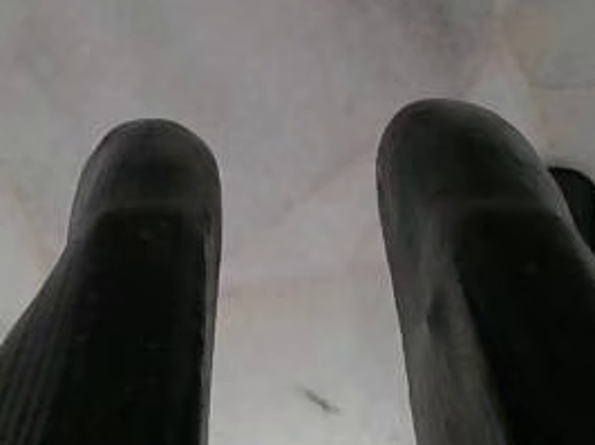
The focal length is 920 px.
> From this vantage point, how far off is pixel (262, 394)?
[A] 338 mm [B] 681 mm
[B]
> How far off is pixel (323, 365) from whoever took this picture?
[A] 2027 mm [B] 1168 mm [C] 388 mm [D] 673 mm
[D]
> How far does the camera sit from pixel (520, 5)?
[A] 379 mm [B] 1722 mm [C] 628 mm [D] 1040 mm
[C]
